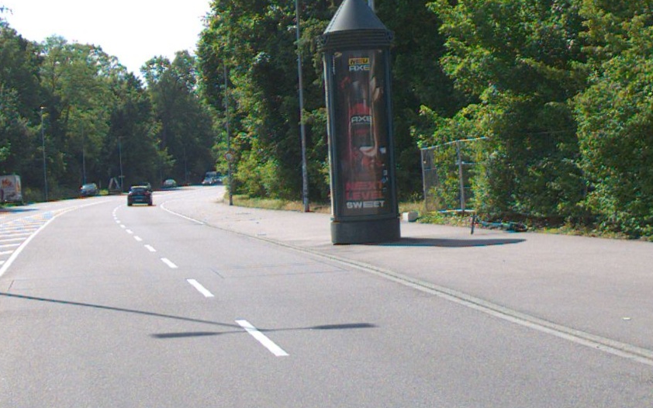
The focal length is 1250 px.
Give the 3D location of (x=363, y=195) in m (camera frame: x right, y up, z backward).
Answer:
(0.80, 0.18, -27.09)

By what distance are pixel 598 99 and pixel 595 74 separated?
5.76 ft

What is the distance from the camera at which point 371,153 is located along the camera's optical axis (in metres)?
27.0

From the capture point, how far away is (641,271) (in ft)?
56.6

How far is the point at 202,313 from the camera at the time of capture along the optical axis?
1538 cm

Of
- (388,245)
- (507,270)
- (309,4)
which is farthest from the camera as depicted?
(309,4)

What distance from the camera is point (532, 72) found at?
92.2 feet

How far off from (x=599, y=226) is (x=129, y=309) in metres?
12.4

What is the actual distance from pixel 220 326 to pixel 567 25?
51.8ft

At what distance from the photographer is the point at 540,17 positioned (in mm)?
29217

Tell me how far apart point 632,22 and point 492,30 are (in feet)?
14.4

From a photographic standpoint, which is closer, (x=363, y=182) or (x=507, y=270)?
(x=507, y=270)

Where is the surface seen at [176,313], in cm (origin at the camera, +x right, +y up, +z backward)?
(-185, -129, -1547)

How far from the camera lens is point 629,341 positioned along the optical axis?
465 inches

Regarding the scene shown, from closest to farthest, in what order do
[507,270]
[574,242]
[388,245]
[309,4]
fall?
[507,270]
[574,242]
[388,245]
[309,4]

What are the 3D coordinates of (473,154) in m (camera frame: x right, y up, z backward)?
(3.91, 1.25, -33.20)

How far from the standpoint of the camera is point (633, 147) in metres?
23.3

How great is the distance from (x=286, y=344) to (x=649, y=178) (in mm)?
12353

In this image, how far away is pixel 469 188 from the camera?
33.6 m

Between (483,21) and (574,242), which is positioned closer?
(574,242)

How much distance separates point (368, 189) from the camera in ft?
88.8

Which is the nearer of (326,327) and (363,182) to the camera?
(326,327)

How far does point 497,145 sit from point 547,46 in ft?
10.5
